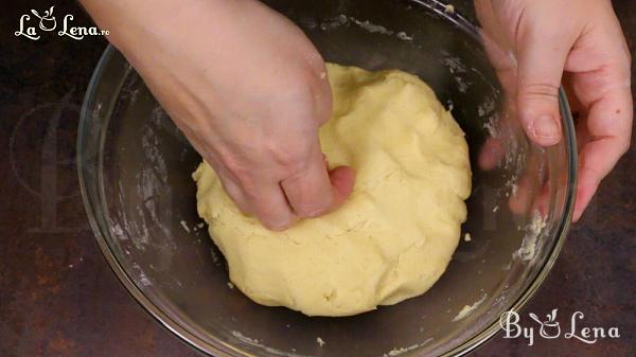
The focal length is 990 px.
Along the camera's viewing axis, the yellow dough is fifty-three centimetres out.
From the camera's viewpoint, the farther of the spot at pixel [210, 31] and the spot at pixel [425, 260] is the spot at pixel [425, 260].
The image puts the spot at pixel [526, 210] at a depth of fifty-four centimetres.
From where the picture was taken, the spot at pixel [402, 267] is about fifty-four centimetres away.
